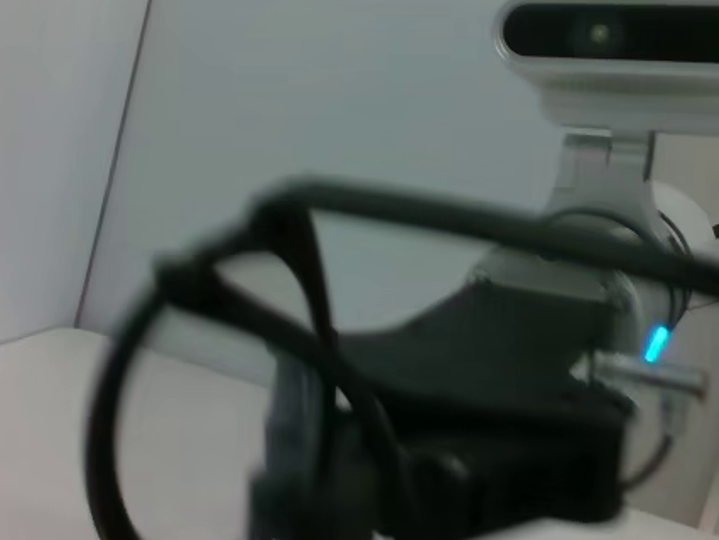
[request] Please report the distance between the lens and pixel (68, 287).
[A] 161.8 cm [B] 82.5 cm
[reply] [B] 82.5 cm
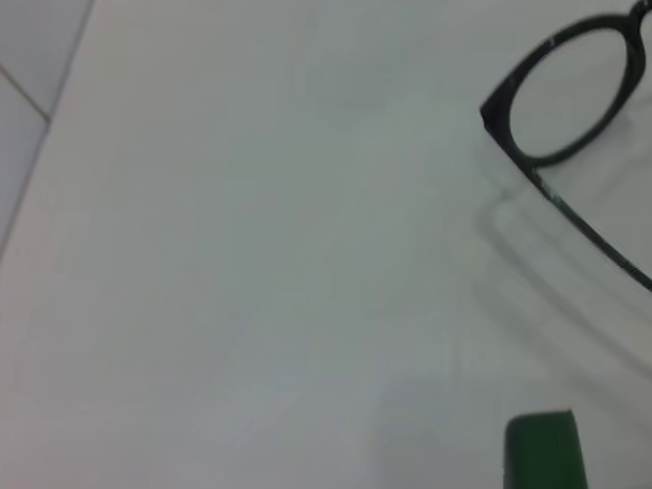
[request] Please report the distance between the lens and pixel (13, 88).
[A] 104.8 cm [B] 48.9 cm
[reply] [B] 48.9 cm
